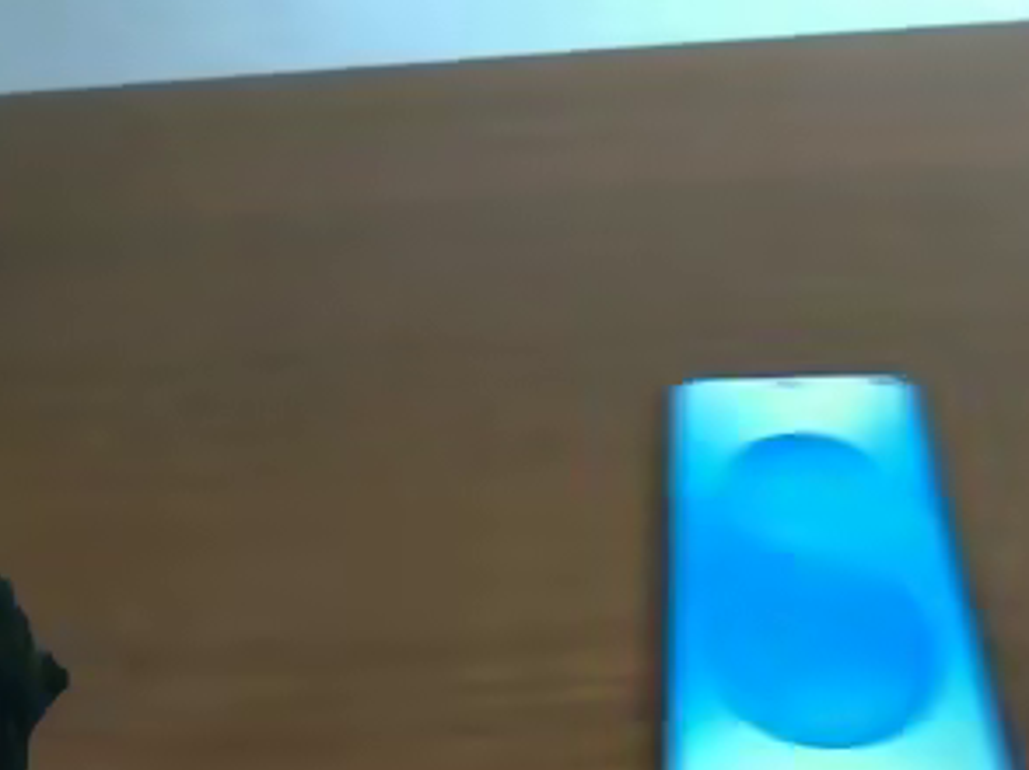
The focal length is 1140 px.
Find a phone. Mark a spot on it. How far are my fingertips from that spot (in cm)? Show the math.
Where the fingertips would meet: at (561, 635), depth ≈ 9.5 cm
Phone: at (838, 757), depth ≈ 25.2 cm
Ahead = object depth - fingertip depth = 25.2 - 9.5 = 15.7 cm
Right of the fingertips ≈ 6.0 cm
Down from the fingertips ≈ 8.3 cm
Straight-line distance = √(ahead² + right² + down²) = √(15.7² + 6.0² + 8.3²) = 18.7 cm
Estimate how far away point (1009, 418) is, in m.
0.352
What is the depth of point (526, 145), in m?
0.531
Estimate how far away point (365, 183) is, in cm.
51.3
